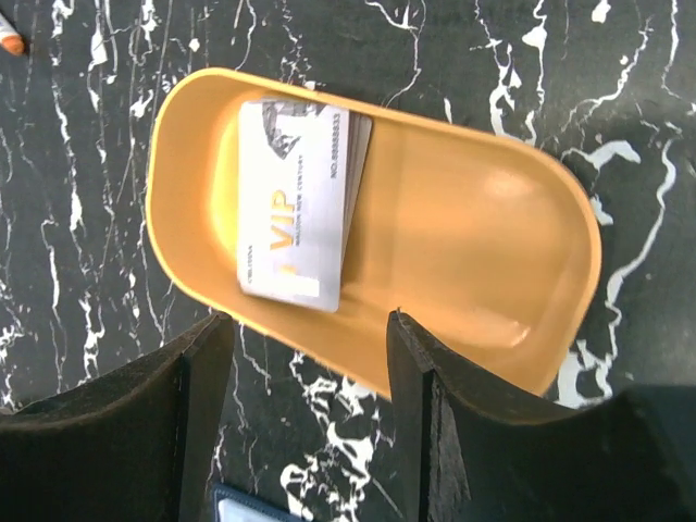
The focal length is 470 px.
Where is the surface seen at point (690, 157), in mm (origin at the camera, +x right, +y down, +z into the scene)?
(113, -34, 159)

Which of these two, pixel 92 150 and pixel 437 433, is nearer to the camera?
pixel 437 433

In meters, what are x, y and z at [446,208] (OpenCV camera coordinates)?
(0.040, -0.022, 0.195)

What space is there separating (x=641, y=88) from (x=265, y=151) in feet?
0.465

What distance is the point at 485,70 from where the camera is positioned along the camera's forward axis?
18.3 centimetres

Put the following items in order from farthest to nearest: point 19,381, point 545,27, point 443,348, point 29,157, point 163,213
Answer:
point 19,381, point 29,157, point 163,213, point 545,27, point 443,348

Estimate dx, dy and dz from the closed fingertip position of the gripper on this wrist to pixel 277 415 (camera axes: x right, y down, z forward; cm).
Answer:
(-2.7, 7.0, 12.0)

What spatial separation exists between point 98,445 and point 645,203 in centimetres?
17.9

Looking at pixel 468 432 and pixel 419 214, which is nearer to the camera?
pixel 468 432

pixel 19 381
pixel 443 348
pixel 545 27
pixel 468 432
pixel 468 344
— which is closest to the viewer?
pixel 468 432

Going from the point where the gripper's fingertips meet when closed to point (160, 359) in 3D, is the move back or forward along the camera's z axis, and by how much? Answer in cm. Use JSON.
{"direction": "back", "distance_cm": 5.0}

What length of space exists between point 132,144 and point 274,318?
15.4 centimetres

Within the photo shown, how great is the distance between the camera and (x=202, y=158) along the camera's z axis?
9.27 inches

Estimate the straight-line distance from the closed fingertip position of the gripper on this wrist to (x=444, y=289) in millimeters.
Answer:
76

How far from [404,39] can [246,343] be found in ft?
0.580

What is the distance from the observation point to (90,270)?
1.071ft

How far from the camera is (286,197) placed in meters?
0.204

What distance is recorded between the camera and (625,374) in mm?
180

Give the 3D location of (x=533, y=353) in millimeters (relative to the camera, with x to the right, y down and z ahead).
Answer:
(71, 35, 181)

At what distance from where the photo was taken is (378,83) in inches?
8.01

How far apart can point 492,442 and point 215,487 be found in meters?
0.295

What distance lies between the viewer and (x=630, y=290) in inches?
6.87

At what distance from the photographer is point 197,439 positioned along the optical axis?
105mm

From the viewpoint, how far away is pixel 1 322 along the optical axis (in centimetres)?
40.5

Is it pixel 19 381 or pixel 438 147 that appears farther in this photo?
pixel 19 381

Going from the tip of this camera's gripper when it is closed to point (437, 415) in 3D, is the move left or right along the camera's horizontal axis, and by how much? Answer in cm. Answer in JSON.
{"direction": "right", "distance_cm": 2.9}

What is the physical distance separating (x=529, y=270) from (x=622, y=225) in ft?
0.116
